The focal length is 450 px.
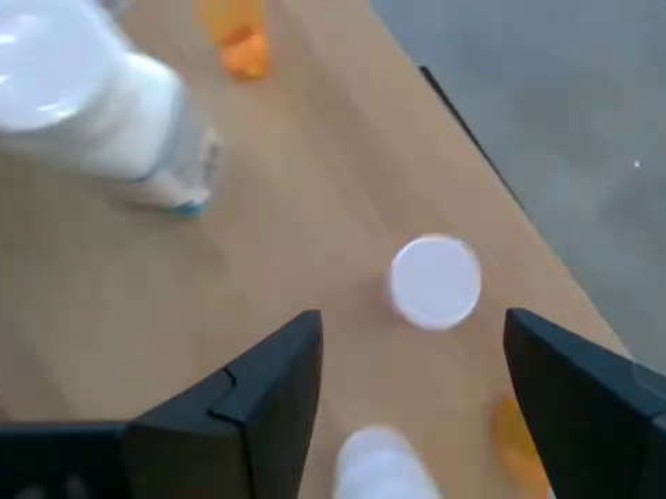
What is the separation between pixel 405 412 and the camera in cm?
17.9

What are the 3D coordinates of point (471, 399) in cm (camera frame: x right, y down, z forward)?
(5.7, 6.2, 17.9)

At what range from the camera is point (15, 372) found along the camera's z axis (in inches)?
7.20

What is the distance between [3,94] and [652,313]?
55.23 inches

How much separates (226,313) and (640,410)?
0.508ft

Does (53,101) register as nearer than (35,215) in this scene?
Yes

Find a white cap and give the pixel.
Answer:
(434,282)

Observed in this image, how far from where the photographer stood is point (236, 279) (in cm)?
18.8

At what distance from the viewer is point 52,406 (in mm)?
181

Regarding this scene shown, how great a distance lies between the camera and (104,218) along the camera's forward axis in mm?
192

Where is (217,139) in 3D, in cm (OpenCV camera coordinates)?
(-4.8, -4.6, 19.3)

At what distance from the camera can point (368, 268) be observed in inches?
7.42

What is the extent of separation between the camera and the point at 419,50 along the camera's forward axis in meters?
1.25

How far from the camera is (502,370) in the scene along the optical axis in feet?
0.59

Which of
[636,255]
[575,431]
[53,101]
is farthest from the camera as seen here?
[636,255]

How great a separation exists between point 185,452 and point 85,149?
0.10m

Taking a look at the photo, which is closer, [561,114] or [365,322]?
[365,322]

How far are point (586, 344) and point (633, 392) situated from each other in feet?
0.06
